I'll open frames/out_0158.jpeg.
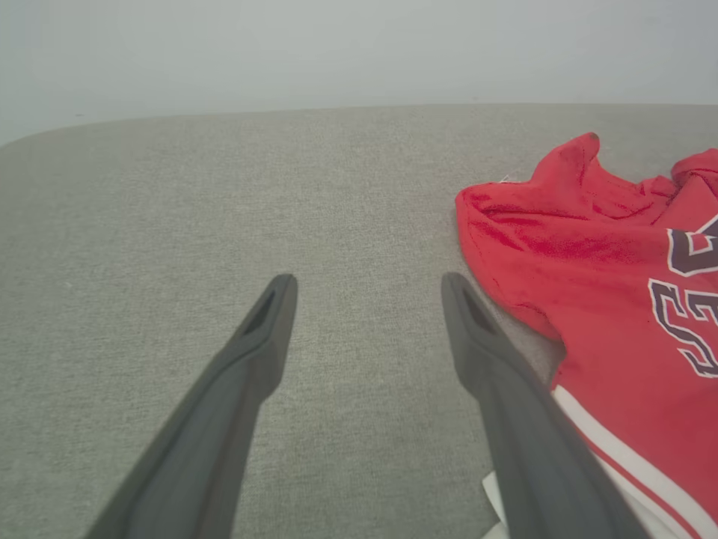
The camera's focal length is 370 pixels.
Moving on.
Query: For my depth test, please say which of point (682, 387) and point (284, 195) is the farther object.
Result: Point (284, 195).
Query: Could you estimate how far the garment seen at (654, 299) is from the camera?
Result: About 22.3 cm.
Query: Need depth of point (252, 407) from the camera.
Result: About 7.5 cm.
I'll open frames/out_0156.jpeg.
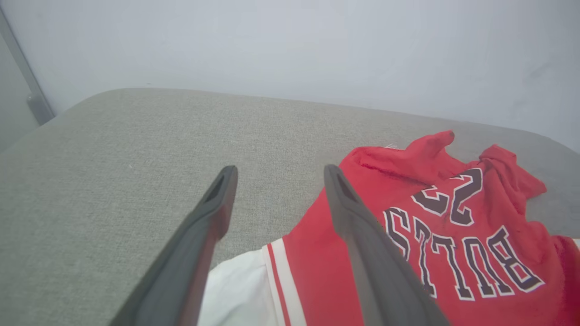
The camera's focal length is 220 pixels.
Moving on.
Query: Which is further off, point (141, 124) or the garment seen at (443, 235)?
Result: Point (141, 124).
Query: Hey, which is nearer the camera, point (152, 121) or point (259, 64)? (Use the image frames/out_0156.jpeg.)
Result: Point (152, 121).
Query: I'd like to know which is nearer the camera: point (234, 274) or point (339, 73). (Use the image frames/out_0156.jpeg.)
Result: Point (234, 274).
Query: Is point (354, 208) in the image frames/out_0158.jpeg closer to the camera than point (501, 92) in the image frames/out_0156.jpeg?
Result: Yes.
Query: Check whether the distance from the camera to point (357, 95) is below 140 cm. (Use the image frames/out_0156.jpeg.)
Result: Yes.
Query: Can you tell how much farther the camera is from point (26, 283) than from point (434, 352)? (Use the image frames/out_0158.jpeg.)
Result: About 3.7 cm.
